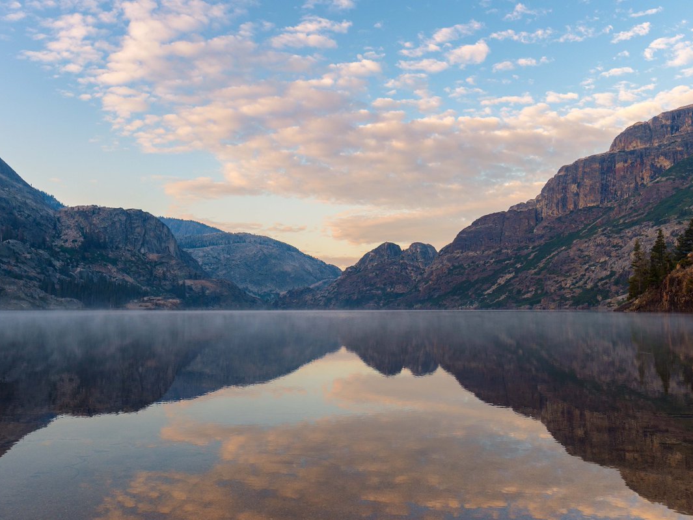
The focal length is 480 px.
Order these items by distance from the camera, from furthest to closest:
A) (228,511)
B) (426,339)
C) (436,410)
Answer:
1. (426,339)
2. (436,410)
3. (228,511)

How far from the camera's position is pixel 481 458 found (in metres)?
16.8

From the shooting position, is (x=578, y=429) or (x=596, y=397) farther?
(x=596, y=397)

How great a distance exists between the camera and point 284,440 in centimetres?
1938

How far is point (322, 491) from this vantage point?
13504mm

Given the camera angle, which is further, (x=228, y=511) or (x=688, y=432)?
(x=688, y=432)

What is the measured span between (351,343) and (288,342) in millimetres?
9203

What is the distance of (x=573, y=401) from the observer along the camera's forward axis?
1008 inches

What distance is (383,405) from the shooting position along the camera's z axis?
26708 millimetres

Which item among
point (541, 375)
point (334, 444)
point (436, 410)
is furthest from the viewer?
point (541, 375)

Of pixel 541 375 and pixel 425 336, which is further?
pixel 425 336

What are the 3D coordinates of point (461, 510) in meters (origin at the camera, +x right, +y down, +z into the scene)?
(2.86, 6.29, 12.04)

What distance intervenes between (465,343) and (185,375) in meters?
38.0

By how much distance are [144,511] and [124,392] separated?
19.9 metres

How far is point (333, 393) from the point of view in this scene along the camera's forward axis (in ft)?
99.8

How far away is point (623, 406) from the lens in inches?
954

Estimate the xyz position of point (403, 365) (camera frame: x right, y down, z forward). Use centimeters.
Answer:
(513, 963, 4368)

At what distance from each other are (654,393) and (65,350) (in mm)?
56560

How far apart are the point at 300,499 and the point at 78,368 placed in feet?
112

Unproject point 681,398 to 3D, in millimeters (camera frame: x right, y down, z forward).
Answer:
(17884, 7428, 25762)

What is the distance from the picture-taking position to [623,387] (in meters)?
29.4

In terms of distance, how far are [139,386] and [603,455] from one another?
27656 millimetres

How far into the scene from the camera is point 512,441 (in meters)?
18.9
